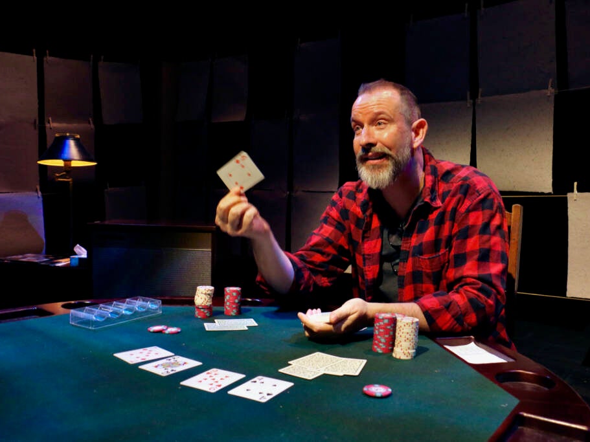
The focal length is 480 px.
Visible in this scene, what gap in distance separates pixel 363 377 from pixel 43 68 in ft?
13.9

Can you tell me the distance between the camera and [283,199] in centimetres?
432

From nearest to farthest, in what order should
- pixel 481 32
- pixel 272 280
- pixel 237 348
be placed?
pixel 237 348
pixel 272 280
pixel 481 32

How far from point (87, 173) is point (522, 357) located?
4.12 meters

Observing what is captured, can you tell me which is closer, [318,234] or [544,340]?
[318,234]

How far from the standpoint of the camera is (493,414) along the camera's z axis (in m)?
1.00

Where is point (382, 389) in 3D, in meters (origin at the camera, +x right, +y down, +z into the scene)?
(0.20, 0.39, 1.10)

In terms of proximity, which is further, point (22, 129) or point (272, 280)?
point (22, 129)

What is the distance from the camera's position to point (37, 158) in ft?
13.9

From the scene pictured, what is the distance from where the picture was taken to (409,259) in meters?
1.94

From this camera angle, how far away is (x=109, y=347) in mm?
1386

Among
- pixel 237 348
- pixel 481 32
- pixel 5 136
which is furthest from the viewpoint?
pixel 5 136

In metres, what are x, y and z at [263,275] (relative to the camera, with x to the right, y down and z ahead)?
(-0.12, 0.21, 1.87)

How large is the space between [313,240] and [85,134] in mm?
3178

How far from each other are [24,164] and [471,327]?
4.02 m

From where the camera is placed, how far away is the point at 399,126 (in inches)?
76.9

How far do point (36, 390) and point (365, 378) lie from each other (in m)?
0.77

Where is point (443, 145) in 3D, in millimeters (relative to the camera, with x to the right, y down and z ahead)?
(1089, -554, 3524)

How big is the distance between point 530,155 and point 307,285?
2061mm

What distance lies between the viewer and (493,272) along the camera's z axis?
1.68 metres

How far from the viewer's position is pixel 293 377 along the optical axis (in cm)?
119

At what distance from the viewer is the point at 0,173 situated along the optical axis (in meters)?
4.03

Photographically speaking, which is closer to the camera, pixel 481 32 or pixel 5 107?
pixel 481 32
